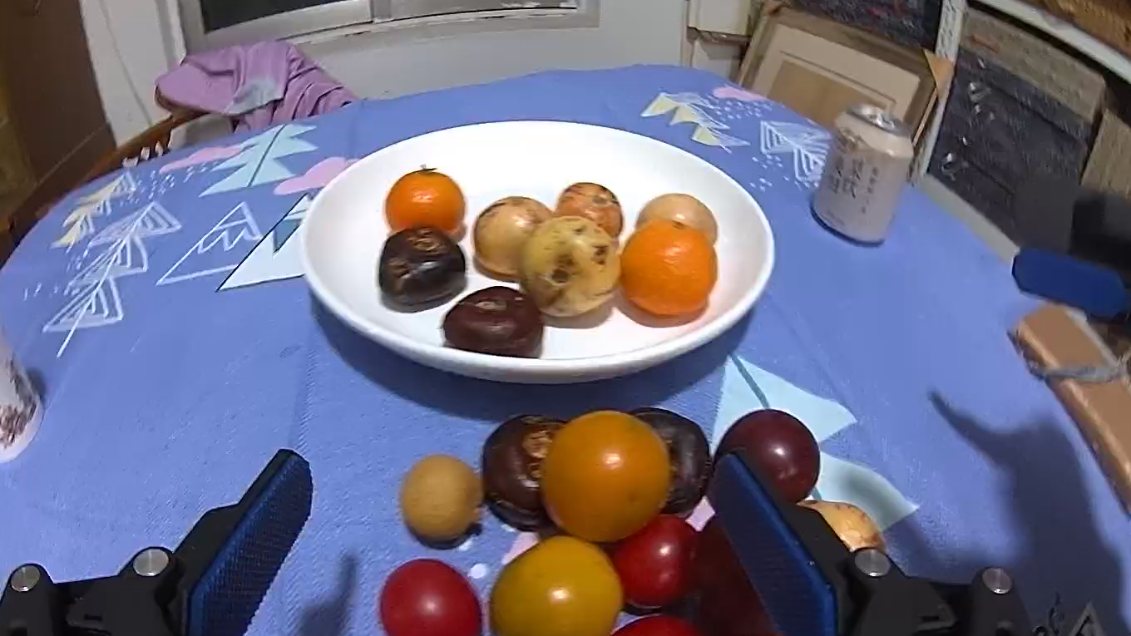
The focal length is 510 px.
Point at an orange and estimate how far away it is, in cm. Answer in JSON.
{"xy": [669, 261], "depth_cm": 21.3}
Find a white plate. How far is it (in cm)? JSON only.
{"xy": [498, 160], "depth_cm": 35.8}
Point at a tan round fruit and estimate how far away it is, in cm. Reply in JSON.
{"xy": [442, 490], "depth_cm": 15.5}
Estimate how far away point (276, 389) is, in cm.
21.6
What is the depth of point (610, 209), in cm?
26.5
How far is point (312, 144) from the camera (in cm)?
42.6
